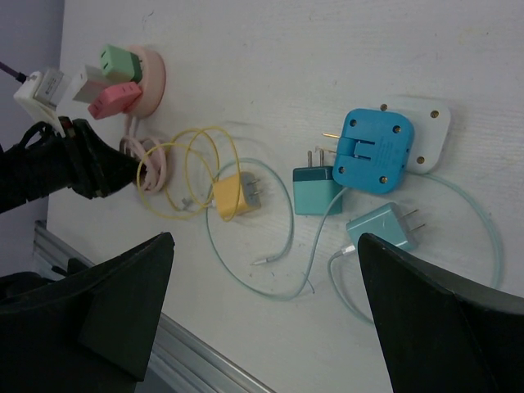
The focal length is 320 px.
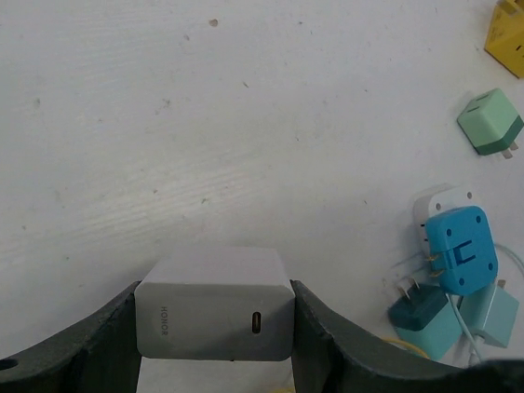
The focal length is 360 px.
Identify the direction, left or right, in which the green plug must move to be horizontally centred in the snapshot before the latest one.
right
